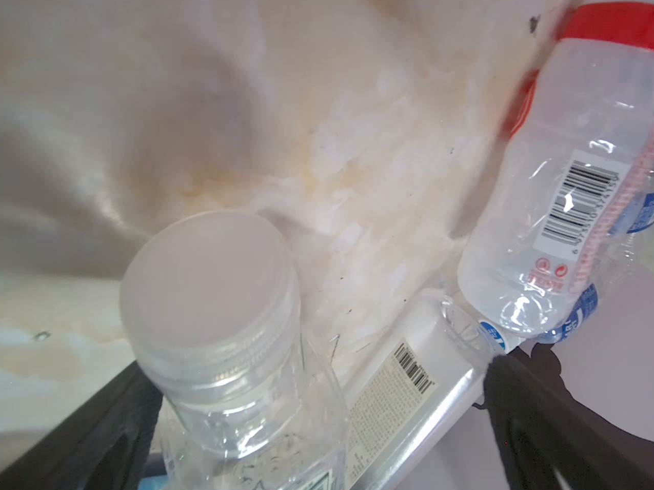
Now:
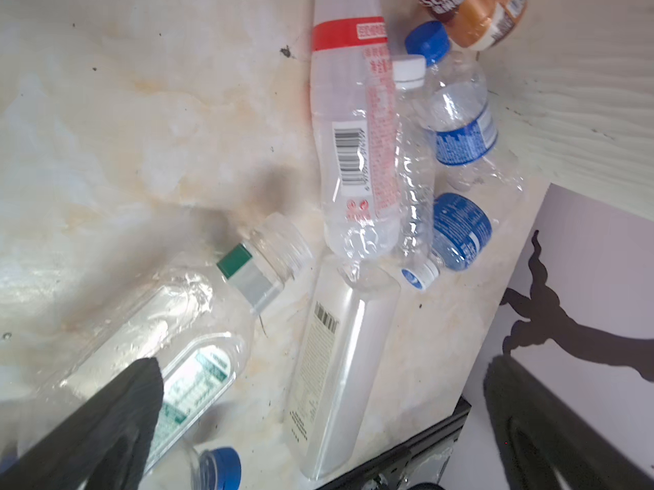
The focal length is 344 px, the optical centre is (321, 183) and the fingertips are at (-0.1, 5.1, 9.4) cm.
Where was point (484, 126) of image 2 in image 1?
out of view
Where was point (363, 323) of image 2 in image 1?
[463, 394]
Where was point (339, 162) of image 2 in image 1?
[553, 205]
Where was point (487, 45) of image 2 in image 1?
out of view
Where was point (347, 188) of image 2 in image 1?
[547, 241]
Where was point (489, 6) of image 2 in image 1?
out of view
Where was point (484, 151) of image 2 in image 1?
[641, 227]
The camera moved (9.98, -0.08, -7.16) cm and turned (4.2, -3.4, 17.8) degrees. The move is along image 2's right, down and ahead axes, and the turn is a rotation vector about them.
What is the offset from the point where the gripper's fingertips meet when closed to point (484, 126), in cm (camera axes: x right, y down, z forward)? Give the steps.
Same point in image 1: out of view, so can't triangulate
Depth ≈ 28.6 cm
Right of the camera ≈ 13.6 cm
Down from the camera ≈ -4.4 cm
From the fingertips = (right, down, depth) - fingertips = (13.6, -4.4, 28.6) - (-0.1, 5.1, 9.4) = (13.7, -9.5, 19.2) cm
Would closing now pinch that exact spot? no
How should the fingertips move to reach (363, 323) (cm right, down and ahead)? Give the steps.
Same point in image 1: (463, 394)
Lens distortion: small
Corrected for the turn = (463, 394) rotated by (-4.2, 3.4, -17.8) degrees = (562, 375)
Shift in x = 562 - 363 = 199 px
Pixels from centre = 562 - 321 = 241 px
Depth = (focal length * move right - pixels from centre * move ahead) / shift = (344 * 9.98 - 241 * (-7.16)) / 199 = (3433.12 - (-1725.56)) / 199 = 5158.68 / 199 = 25.9 cm
Right of the camera ≈ 3.2 cm
Down from the camera ≈ 9.9 cm
From the fingertips = (right, down, depth) - fingertips = (3.2, 9.9, 25.9) - (-0.1, 5.1, 9.4) = (3.3, 4.8, 16.5) cm
Would closing now pinch that exact spot? no
